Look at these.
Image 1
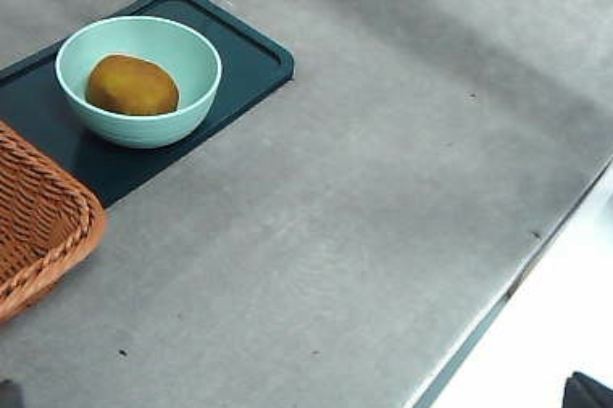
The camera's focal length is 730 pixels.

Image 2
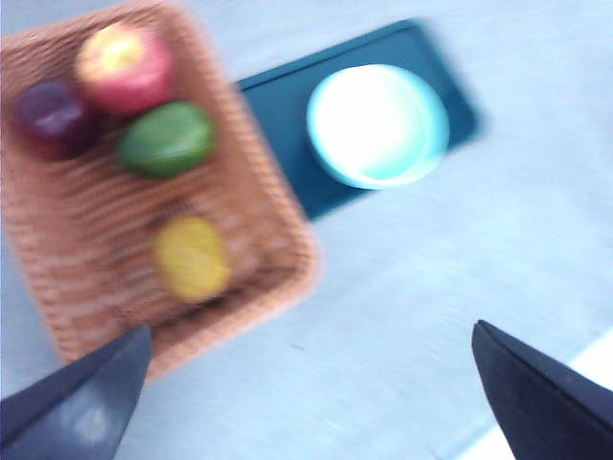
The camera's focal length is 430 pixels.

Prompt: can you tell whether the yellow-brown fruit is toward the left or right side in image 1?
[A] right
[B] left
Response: B

